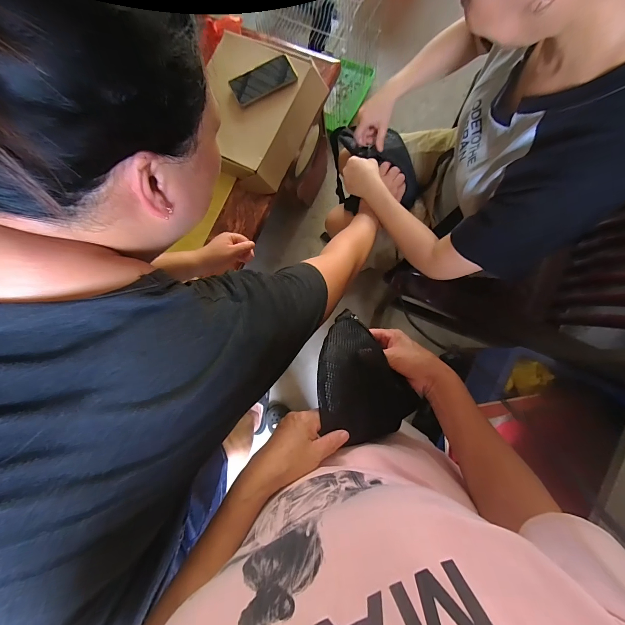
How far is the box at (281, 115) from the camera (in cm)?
80.9
